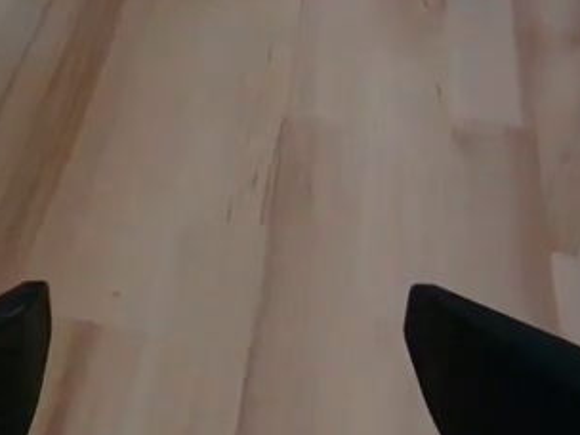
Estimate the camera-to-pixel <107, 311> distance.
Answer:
27.9 cm
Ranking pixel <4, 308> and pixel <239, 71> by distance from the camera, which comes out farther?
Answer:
Pixel <239, 71>
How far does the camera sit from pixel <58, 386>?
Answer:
25.8 cm
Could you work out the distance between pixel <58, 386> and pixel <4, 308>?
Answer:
19.1 cm
